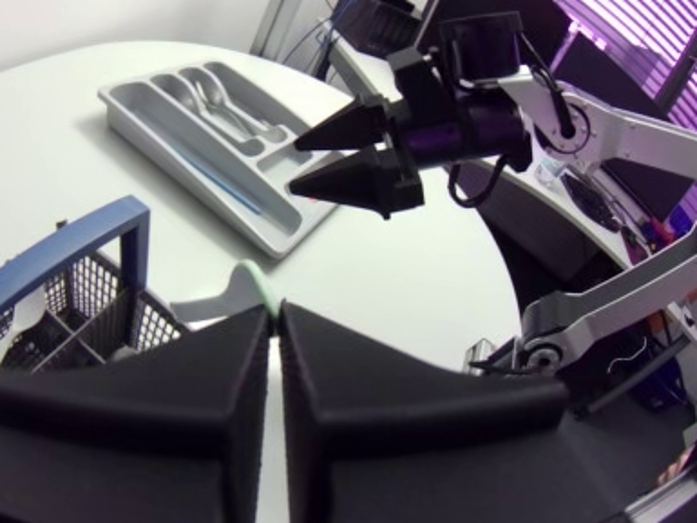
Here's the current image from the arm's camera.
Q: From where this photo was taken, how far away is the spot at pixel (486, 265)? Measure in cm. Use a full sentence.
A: The distance between the lens and the spot at pixel (486, 265) is 74.8 cm.
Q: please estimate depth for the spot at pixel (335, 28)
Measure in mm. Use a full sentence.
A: From the lens, the spot at pixel (335, 28) is about 1296 mm away.
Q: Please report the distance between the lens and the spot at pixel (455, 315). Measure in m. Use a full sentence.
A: Relative to the camera, the spot at pixel (455, 315) sits at a depth of 0.610 m.
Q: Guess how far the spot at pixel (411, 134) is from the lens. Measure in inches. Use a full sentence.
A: Relative to the camera, the spot at pixel (411, 134) sits at a depth of 12.4 in.
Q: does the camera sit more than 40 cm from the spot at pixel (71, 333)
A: No
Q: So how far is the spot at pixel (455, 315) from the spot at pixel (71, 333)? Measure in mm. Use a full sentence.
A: distance from the spot at pixel (455, 315) to the spot at pixel (71, 333) is roughly 516 mm
